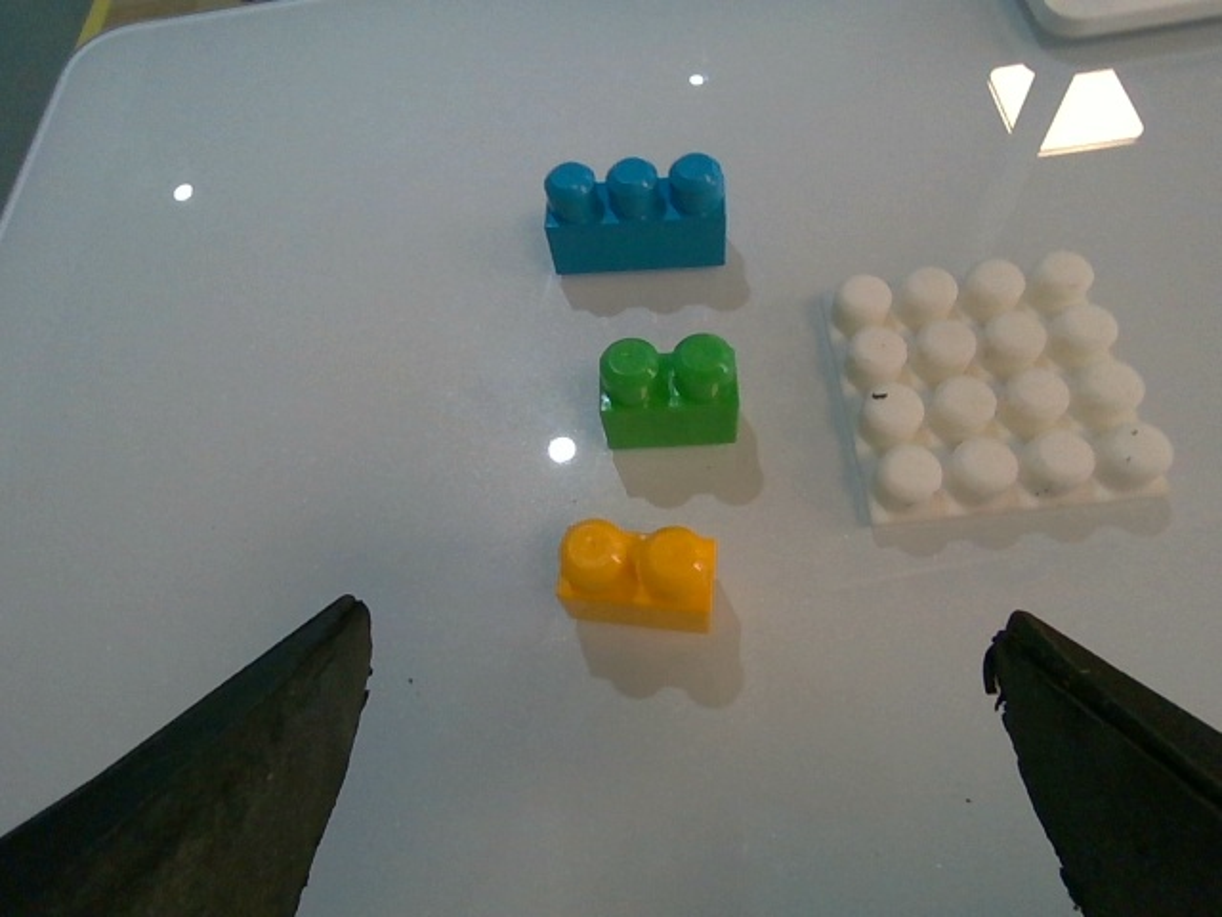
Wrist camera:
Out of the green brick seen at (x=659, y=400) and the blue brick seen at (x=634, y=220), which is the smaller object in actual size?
green brick
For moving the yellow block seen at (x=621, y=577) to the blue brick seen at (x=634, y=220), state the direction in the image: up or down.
up
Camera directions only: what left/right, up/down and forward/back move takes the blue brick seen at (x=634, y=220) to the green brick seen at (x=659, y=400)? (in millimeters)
right 9, down 97 and back 53
